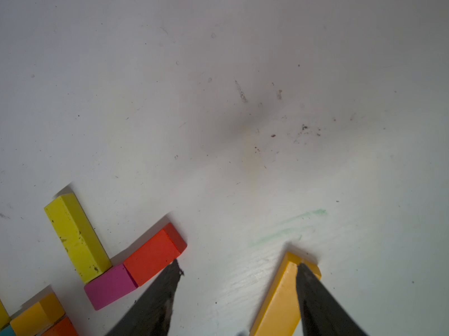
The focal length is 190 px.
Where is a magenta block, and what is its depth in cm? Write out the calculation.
Position in the image: (113, 284)
Opposite edges: (102, 274), (117, 299)
Size in pixels = √((117 - 102)² + (299 - 274)²) = 29 px
Physical size ≈ 2.8 cm
Depth = focal length × physical size / size in pixels = 190 × 2.8 / 29 = 18.3 cm
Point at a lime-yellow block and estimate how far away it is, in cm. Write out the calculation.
Position in the image: (76, 233)
Opposite edges: (56, 198), (98, 275)
Size in pixels = √((98 - 56)² + (275 - 198)²) = 88 px
Physical size ≈ 8.8 cm
Depth = focal length × physical size / size in pixels = 190 × 8.8 / 88 = 19.0 cm
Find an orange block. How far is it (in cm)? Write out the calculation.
Position in the image: (166, 245)
Opposite edges: (131, 275), (179, 234)
Size in pixels = √((179 - 131)² + (275 - 234)²) = 63 px
Physical size ≈ 6.2 cm
Depth = focal length × physical size / size in pixels = 190 × 6.2 / 63 = 18.7 cm
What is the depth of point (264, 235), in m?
0.174
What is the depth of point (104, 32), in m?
0.187
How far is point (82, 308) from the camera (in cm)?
22.2
